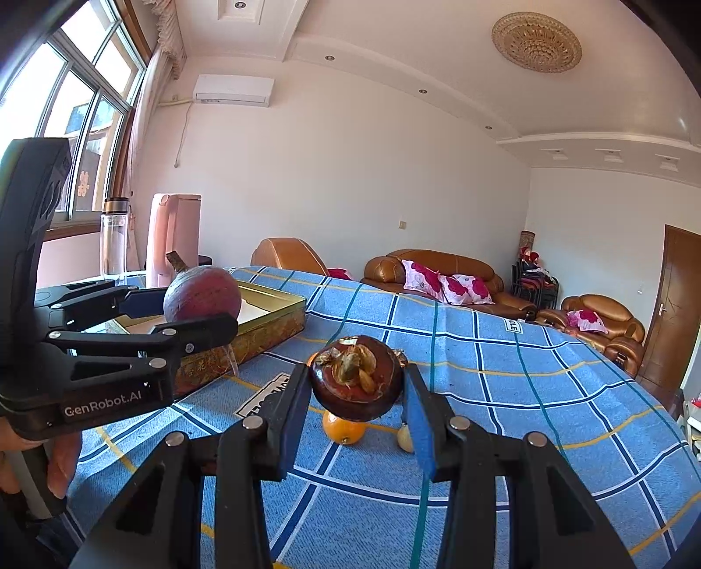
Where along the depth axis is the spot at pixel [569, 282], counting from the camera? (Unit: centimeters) Looking through the camera, the spot at pixel [569, 282] is about 307.5 centimeters away.
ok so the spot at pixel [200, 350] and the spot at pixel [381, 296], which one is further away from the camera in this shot Depth comparison of the spot at pixel [200, 350] and the spot at pixel [381, 296]: the farther is the spot at pixel [381, 296].
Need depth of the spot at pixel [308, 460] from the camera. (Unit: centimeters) In this image, the depth of the spot at pixel [308, 460] is roughly 18.0 centimeters.
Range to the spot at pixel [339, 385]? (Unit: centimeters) The spot at pixel [339, 385] has a depth from the camera of 10.4 centimeters.
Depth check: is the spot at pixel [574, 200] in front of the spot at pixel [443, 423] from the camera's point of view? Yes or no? No
